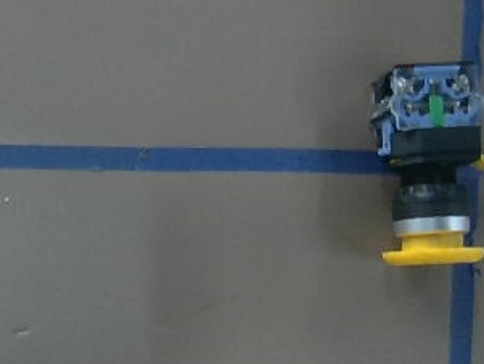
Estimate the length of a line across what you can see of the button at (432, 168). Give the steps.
Physical span ≈ 7.5 cm
Opposite edges: (423, 64), (442, 264)
Span in pixels = √((442 - 423)² + (264 - 64)²) = 201 px
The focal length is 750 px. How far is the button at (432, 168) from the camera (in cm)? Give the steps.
Distance = focal length × physical span / span in pixels = 750 × 7.5 / 201 = 28.0 cm
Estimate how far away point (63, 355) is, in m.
0.302
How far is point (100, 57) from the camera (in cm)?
30.3
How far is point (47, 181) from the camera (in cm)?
30.2
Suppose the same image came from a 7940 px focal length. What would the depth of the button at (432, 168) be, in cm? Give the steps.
Distance = focal length × physical span / span in pixels = 7940 × 7.5 / 201 = 296.3 cm
